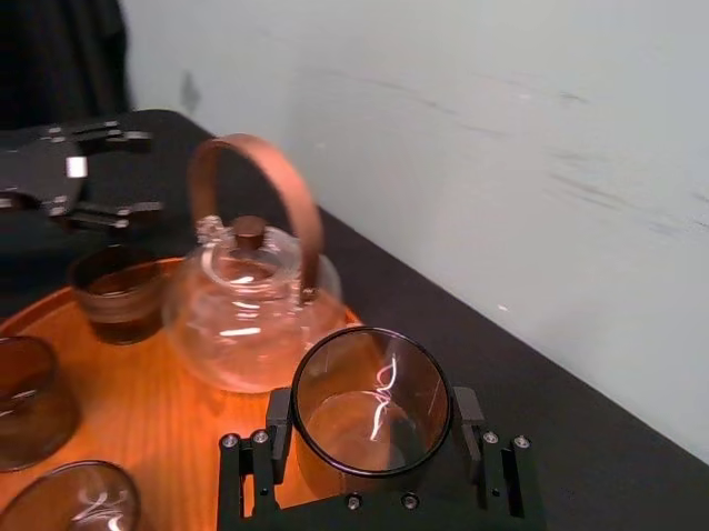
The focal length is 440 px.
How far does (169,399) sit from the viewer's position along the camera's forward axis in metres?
0.34

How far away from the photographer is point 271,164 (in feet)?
0.88

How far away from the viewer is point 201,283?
325 mm

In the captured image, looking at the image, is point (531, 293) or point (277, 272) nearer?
point (277, 272)

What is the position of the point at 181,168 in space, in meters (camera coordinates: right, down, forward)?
(-0.255, -0.143, 0.647)

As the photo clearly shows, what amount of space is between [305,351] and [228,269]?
3.26 inches

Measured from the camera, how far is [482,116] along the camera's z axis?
15.14 inches

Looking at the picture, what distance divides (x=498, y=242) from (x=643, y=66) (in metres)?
0.18

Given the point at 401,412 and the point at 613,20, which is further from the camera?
the point at 613,20

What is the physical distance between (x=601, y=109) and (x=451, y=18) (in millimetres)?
152

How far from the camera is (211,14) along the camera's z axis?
0.65 meters

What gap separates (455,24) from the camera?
376 mm

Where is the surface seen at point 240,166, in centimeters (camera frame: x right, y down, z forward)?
(-17.4, -15.2, 67.3)

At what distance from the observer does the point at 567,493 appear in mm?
307

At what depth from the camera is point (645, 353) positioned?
0.35 metres

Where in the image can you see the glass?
[371,404]

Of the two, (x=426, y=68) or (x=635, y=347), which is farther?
(x=426, y=68)

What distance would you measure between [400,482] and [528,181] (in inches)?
11.55
